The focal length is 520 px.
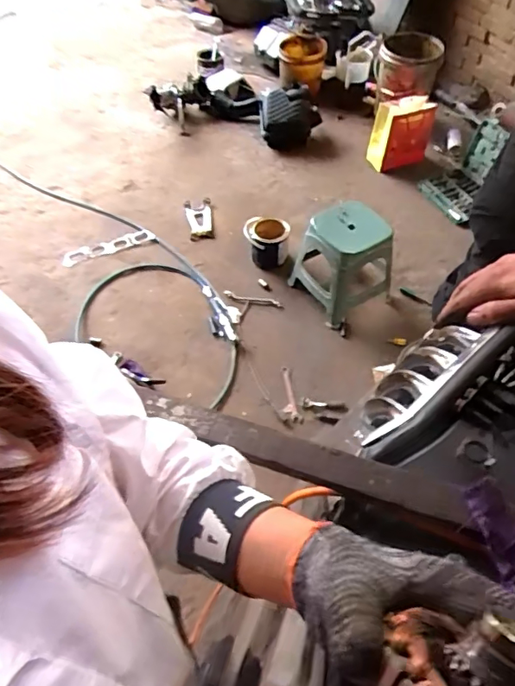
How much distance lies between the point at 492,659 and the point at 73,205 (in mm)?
2359

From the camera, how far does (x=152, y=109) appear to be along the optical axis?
2.691 m

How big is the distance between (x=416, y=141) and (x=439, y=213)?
0.388 m

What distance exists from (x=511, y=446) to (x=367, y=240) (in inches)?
55.55

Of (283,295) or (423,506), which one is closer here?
(423,506)

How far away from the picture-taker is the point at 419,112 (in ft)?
7.783

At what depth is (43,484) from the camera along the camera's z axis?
246mm

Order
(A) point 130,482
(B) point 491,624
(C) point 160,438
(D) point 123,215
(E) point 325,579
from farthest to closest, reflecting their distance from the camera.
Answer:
1. (D) point 123,215
2. (C) point 160,438
3. (A) point 130,482
4. (E) point 325,579
5. (B) point 491,624

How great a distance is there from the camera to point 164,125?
2675mm

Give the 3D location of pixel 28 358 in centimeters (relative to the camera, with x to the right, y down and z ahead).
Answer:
(-13.6, 0.9, 31.1)

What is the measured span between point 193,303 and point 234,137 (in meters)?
1.045

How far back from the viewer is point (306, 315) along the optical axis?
1992 millimetres

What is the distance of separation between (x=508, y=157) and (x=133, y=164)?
2.035m

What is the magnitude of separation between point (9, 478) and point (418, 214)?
2.401 metres

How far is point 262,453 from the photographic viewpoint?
0.470 metres

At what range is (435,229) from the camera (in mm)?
2369

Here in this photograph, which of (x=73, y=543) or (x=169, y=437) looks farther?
(x=169, y=437)

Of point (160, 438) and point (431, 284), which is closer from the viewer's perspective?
point (160, 438)

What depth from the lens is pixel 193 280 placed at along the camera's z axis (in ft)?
6.802

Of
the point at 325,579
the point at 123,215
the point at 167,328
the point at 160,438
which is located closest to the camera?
the point at 325,579

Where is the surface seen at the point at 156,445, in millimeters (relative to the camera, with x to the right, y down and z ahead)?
(-81, 82, 421)

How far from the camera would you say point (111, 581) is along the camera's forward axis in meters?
0.301

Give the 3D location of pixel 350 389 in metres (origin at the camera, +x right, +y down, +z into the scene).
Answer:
(0.311, 0.155, 1.755)
